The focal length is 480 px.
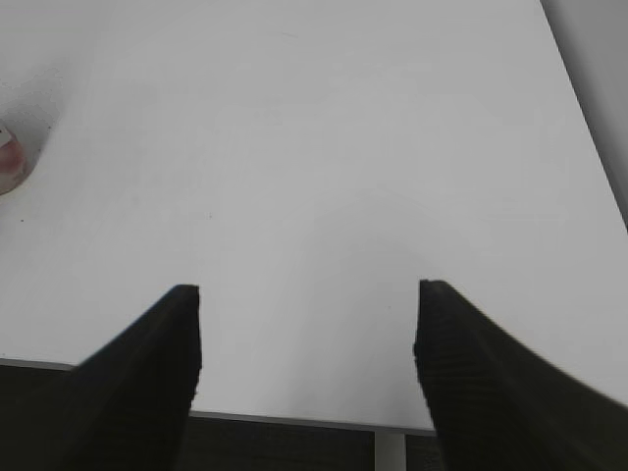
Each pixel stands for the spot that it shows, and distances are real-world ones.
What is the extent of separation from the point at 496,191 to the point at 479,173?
26mm

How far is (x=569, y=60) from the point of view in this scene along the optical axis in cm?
61.3

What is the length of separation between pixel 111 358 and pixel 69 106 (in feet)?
1.662

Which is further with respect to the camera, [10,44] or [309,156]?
[10,44]

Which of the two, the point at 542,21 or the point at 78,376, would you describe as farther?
the point at 542,21

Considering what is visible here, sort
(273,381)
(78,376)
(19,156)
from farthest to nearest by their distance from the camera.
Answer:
(19,156) → (273,381) → (78,376)

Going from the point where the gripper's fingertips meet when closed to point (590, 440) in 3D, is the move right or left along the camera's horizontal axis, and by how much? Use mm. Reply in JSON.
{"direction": "right", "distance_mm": 35}

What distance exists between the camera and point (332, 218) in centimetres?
43.5

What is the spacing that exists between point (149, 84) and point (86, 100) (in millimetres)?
67

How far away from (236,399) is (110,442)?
286 millimetres

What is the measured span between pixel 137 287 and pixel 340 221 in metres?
0.179

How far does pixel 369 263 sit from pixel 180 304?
0.313 meters

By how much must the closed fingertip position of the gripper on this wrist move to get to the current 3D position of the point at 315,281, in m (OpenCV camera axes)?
(0.000, 0.027, 0.274)

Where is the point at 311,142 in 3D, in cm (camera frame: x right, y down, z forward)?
(-0.5, -7.7, 49.3)

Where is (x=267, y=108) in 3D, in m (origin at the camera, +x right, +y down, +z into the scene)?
(-0.053, -0.118, 0.522)

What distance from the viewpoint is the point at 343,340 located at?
0.365 metres

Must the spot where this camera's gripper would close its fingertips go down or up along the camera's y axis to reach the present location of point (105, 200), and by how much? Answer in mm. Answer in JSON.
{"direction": "up", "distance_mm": 41}

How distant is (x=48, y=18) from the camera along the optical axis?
61.2cm

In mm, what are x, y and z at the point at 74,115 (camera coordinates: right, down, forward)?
(-252, -107, 506)

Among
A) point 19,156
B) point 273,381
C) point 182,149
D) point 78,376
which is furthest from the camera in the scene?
point 182,149

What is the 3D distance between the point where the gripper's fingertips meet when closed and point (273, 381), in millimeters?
244

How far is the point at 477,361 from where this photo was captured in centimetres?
8.4

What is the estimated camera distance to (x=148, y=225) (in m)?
0.425

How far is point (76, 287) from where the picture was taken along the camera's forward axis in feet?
1.267

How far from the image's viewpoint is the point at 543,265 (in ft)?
1.348

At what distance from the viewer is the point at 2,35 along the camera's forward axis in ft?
1.924

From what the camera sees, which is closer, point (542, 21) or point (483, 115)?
point (483, 115)
